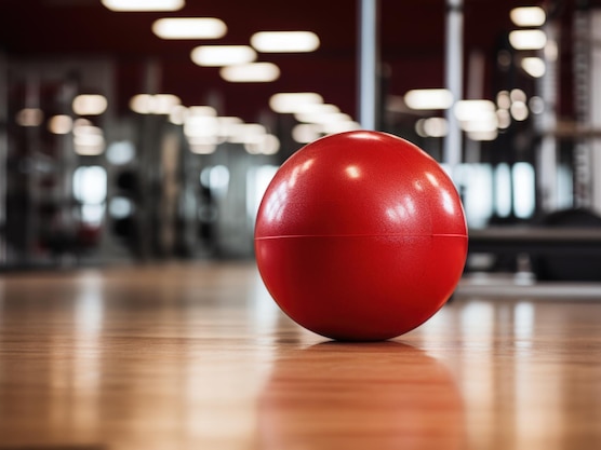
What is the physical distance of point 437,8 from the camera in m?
7.62

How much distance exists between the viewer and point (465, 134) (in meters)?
10.9

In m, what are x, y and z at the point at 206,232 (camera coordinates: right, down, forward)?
(-1.44, 0.12, 13.83)

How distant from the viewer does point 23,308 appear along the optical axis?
3099 millimetres

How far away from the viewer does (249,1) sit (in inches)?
310

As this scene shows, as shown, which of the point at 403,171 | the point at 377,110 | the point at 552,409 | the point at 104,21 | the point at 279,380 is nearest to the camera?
the point at 552,409

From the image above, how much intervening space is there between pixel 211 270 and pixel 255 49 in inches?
98.8

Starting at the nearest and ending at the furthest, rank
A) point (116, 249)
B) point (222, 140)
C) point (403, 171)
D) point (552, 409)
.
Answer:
point (552, 409)
point (403, 171)
point (116, 249)
point (222, 140)

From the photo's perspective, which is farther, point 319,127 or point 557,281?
point 319,127

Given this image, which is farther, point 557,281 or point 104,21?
point 104,21

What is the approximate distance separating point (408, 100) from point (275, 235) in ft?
38.3

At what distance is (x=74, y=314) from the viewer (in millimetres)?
2779

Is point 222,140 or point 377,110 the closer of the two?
point 377,110

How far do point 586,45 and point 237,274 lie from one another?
3.89 metres

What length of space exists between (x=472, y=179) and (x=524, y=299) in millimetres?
6665

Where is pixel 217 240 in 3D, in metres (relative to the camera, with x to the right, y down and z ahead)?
(-1.40, 0.26, 15.25)

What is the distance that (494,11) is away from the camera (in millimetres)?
7816

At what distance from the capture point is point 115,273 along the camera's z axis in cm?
766

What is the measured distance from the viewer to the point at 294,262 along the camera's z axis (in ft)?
5.67

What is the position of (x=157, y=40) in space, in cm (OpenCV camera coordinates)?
(-149, -192, 933)

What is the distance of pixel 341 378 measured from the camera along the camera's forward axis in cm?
130

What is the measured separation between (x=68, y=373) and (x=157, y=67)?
9.81 m

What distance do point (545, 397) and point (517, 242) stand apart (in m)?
2.09
